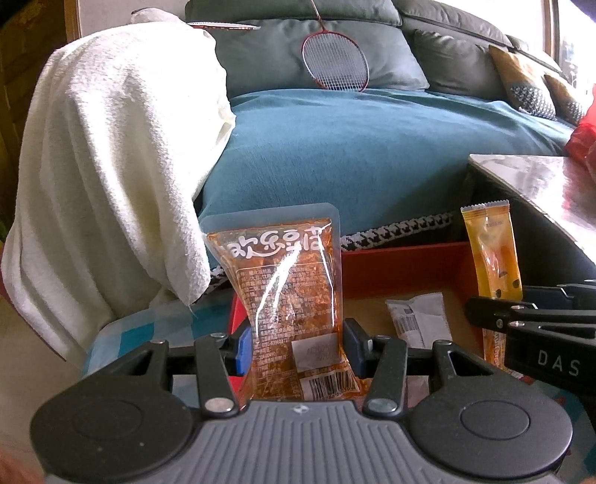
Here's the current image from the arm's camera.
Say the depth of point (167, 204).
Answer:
About 0.222 m.
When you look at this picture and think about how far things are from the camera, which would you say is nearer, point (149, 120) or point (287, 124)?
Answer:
Point (149, 120) is nearer the lens.
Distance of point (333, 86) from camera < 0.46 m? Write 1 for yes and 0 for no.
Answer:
0
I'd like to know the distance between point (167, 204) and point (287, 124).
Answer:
0.250 m
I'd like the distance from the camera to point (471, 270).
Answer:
About 0.290 m from the camera.
